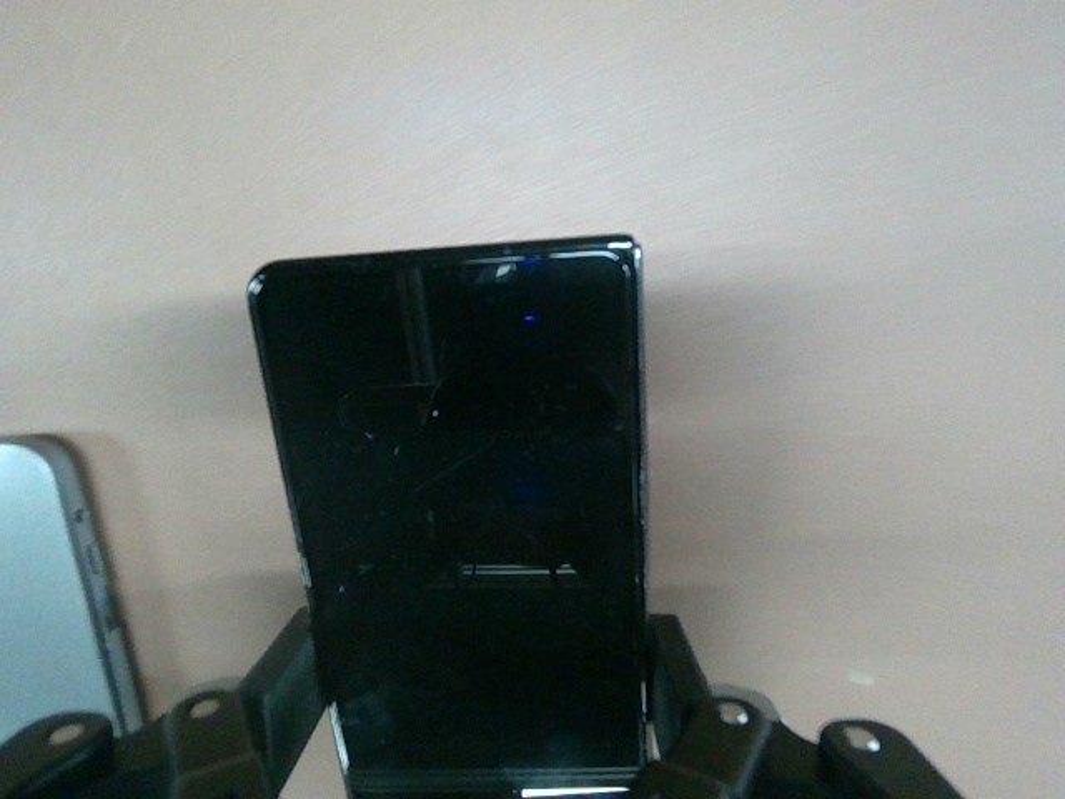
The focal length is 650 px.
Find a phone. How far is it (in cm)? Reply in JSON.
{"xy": [456, 390], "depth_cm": 12.1}
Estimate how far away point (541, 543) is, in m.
0.130
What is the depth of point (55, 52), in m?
0.149
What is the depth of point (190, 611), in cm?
17.7
